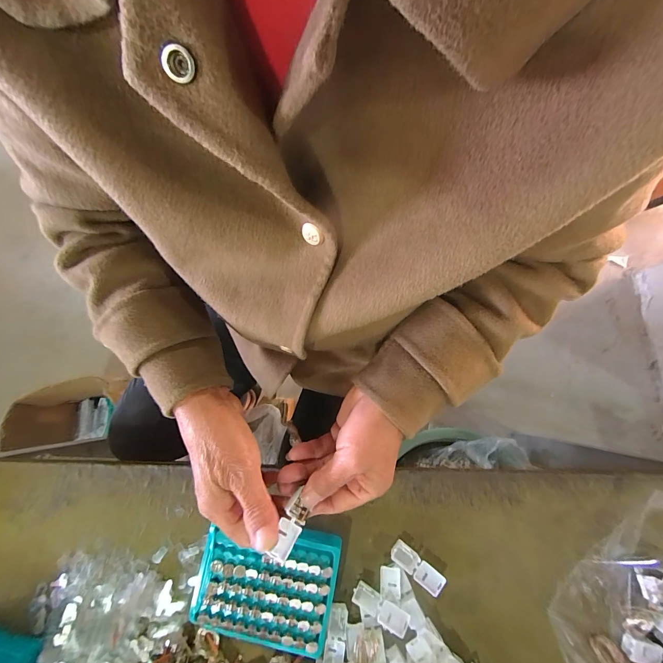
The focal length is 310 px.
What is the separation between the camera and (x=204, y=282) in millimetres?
253

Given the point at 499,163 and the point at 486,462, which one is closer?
the point at 499,163

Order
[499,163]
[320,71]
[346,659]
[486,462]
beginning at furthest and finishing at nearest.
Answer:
1. [486,462]
2. [346,659]
3. [499,163]
4. [320,71]

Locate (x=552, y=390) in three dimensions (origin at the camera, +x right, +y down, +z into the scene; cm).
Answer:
(72.6, 19.6, 102.8)

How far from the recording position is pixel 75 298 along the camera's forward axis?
46.63 inches

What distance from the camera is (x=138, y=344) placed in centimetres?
24.5

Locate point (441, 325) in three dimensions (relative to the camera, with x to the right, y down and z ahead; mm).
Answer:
(90, -5, 256)

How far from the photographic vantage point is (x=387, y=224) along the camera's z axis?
0.648 ft

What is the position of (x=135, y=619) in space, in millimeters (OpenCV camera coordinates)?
(-196, 288, 307)

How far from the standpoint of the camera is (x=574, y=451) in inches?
29.90

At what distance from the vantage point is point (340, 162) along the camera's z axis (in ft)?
0.575

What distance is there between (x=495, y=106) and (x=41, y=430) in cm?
115.7

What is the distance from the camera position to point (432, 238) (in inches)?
7.14

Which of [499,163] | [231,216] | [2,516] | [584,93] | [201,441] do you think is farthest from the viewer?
[2,516]

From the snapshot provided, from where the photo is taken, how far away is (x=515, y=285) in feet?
0.859

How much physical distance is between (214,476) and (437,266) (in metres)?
0.211

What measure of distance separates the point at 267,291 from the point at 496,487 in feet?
1.006

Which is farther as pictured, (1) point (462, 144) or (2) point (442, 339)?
(2) point (442, 339)

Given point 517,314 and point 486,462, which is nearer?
point 517,314

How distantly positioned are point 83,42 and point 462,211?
195mm

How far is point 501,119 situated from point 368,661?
428 millimetres

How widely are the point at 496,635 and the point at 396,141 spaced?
1.429 feet

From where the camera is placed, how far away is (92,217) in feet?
0.844
